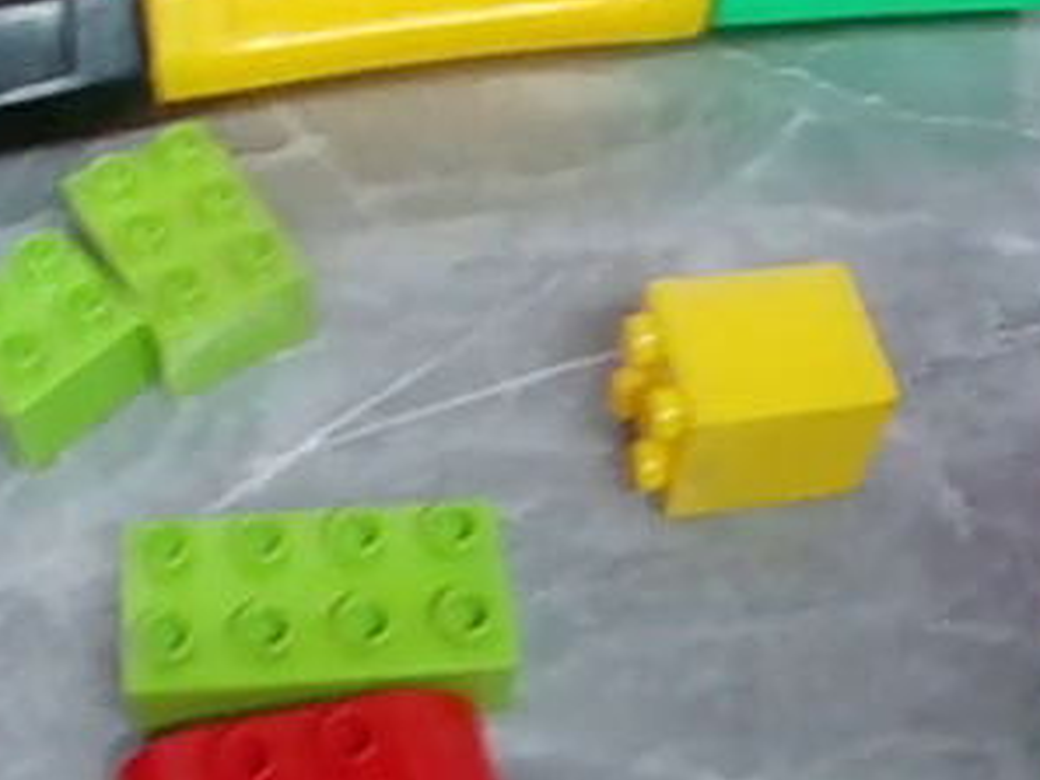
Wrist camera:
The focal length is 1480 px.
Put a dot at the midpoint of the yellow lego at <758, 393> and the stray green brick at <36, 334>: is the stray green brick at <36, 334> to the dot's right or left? left
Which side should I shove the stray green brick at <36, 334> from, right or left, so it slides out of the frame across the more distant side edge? left
